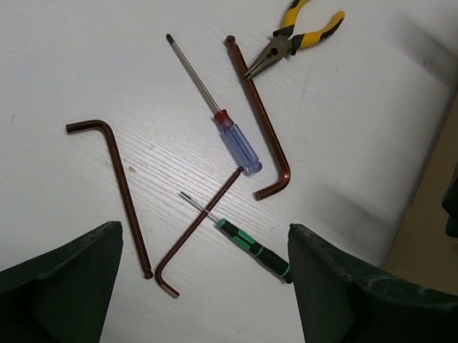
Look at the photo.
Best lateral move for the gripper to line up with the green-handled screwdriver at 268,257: right.
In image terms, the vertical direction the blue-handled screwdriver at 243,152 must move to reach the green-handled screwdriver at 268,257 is down.
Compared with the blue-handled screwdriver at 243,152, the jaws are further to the left in the image.
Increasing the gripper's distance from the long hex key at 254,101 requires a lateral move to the left.
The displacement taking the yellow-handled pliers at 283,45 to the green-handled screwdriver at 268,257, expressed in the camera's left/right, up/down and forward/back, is 22 mm to the left, 229 mm down and 27 mm back.
